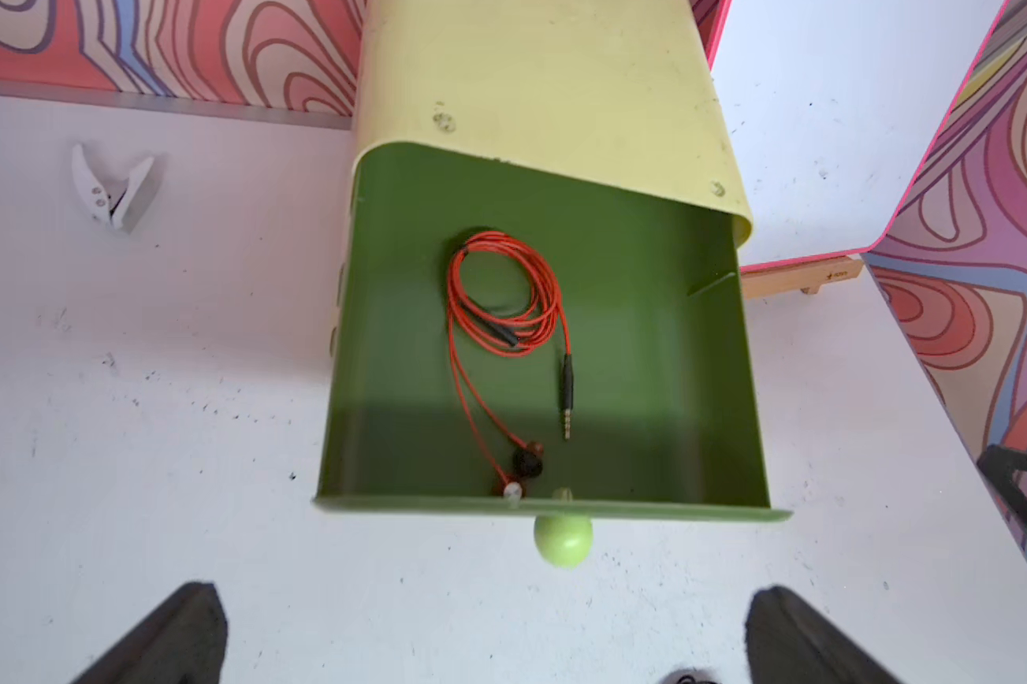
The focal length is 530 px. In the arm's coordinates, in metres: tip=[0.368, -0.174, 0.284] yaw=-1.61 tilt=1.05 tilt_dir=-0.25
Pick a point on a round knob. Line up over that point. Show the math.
Round knob: pixel (563, 539)
Where the gripper would land: (345, 648)
Gap right in the picture ≈ 0.061 m
Gap up in the picture ≈ 0.031 m
Picture right, in the arm's axes = (cos(yaw), sin(yaw)) = (cos(-1.61), sin(-1.61)) = (-0.039, -0.999)
Picture up, in the arm's axes = (-sin(yaw), cos(yaw)) = (0.999, -0.039)
Move = gap right × picture right + gap up × picture up = 0.061 × (-0.039, -0.999) + 0.031 × (0.999, -0.039) = (0.029, -0.062) m
Target = tip + move = (0.368, -0.174) + (0.029, -0.062) = (0.397, -0.236) m
Length of the move = √(0.029² + (-0.062)²) = 0.068 m
Lined up before moving (within 0.02 m)? 0.068 ≥ 0.02, so no
